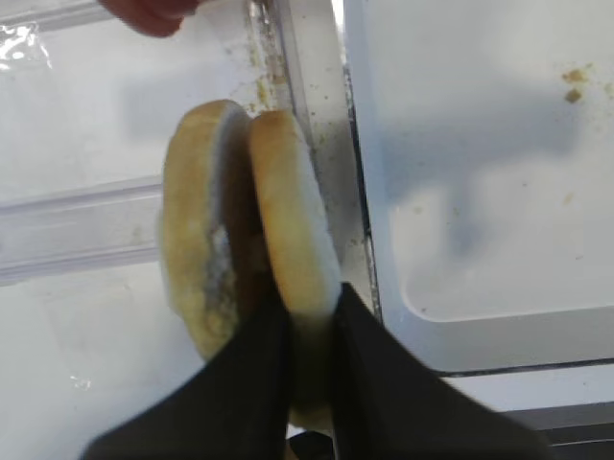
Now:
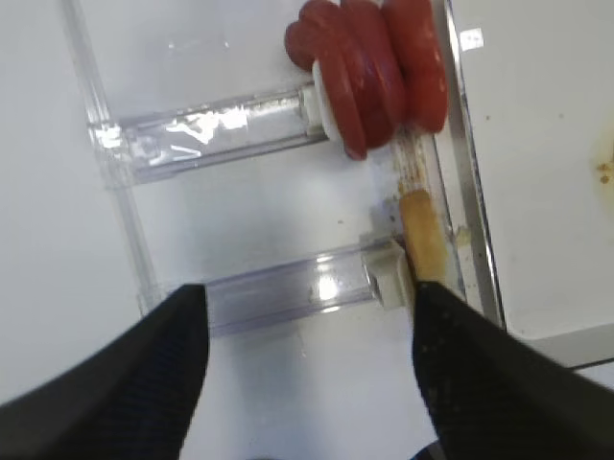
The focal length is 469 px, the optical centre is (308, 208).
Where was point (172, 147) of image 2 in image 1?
out of view
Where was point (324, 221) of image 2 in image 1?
[153, 134]
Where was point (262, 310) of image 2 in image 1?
[77, 249]
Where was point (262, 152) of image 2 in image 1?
[60, 27]
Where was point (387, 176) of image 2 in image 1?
[240, 74]
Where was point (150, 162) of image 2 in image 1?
out of view
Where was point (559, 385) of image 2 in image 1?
on the gripper
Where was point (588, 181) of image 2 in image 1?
[546, 96]
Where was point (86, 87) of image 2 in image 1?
out of view
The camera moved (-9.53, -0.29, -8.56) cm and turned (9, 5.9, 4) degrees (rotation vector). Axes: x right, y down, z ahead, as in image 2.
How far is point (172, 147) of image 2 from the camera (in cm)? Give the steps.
In image 1: out of view, so can't triangulate
Estimated depth ≈ 26.9 cm
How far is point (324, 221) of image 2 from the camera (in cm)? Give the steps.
In image 1: (153, 134)
Lens distortion: small
Without the rotation = (153, 134) rotated by (-9, -5.9, -4) degrees = (97, 220)
Parallax in x = 97 - 324 = -227 px
Pixels from centre = 97 - 308 = -211 px
Depth = (focal length × move right - pixels from centre × move ahead) / parallax = (469 × (-9.53) - (-211) × (-8.56)) / (-227) = (-4469.57 - 1806.16) / (-227) = -6275.73 / (-227) = 27.6 cm
